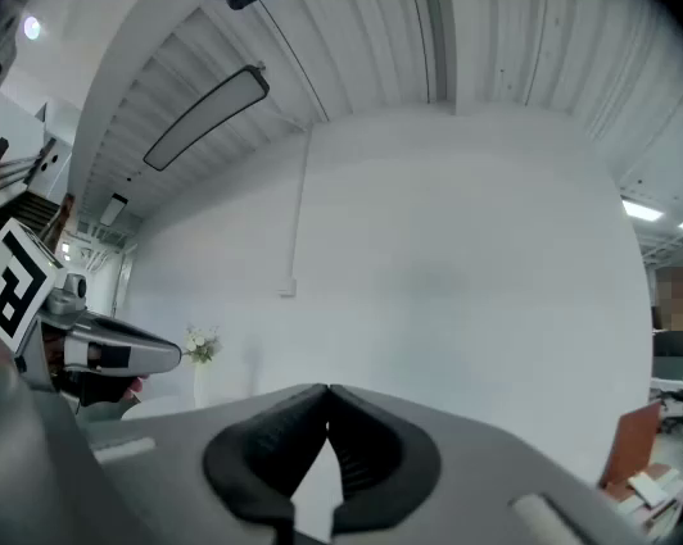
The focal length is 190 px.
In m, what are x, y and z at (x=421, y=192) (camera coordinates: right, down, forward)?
(0.379, -0.380, 0.860)

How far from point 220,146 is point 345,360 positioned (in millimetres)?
1988

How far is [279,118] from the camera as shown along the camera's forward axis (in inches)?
49.35

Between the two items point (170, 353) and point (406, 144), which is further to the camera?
point (406, 144)

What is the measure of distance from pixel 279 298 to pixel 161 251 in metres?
1.876

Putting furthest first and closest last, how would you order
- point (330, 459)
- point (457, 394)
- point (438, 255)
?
point (438, 255), point (457, 394), point (330, 459)

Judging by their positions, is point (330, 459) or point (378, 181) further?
point (378, 181)

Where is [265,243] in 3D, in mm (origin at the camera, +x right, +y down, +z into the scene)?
(-448, -179, 1087)

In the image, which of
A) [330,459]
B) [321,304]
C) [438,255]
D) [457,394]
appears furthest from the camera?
[321,304]

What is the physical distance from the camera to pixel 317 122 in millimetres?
1306

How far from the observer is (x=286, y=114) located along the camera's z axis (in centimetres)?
121.7

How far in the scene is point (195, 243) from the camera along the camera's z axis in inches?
54.81

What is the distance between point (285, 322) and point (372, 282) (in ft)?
1.493

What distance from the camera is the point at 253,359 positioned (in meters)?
0.882

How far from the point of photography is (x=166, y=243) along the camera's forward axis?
1662 millimetres

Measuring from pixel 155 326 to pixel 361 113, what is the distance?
2506mm

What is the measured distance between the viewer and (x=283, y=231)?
106.5cm

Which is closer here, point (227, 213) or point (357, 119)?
point (357, 119)

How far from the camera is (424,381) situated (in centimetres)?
62.6

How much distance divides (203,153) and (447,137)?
77.98 inches

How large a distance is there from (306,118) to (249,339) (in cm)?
159.1

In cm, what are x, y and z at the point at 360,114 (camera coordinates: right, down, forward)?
(14.3, -113.2, 119.2)

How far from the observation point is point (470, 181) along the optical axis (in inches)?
31.42
